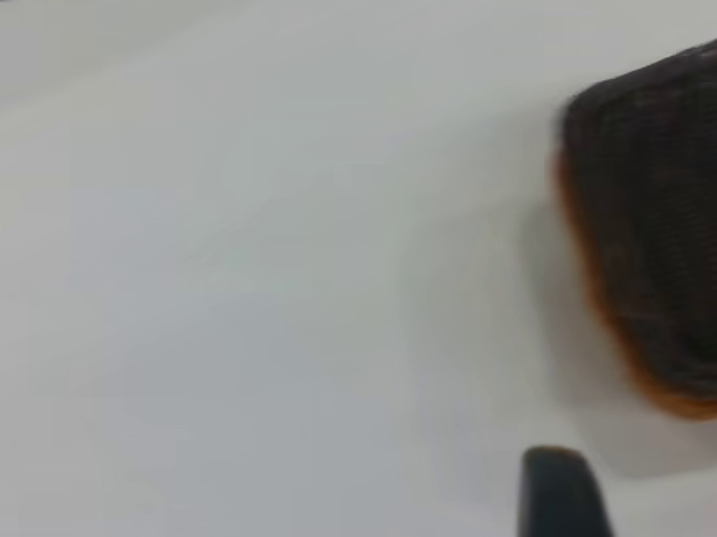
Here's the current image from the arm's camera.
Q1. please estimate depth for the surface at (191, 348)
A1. Around 65.6 cm.

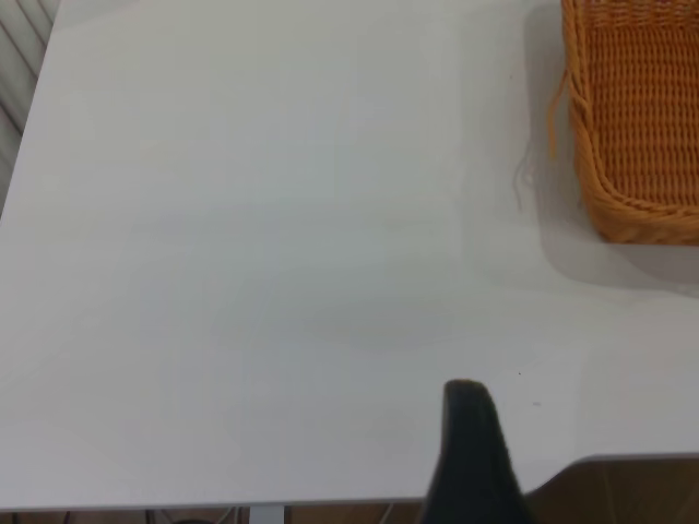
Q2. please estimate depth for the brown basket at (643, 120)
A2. Around 56.5 cm.

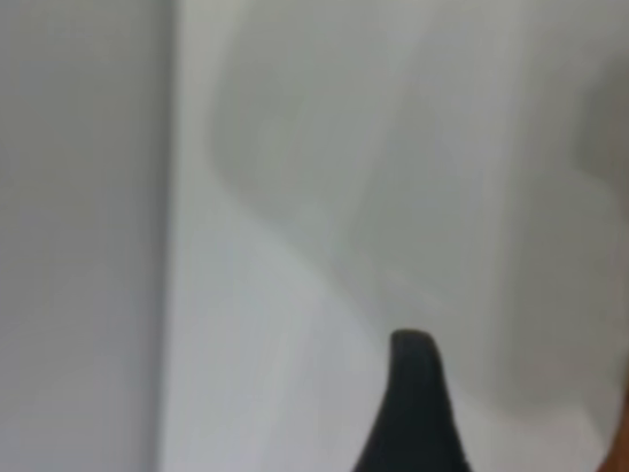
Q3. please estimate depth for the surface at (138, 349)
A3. Around 34.4 cm.

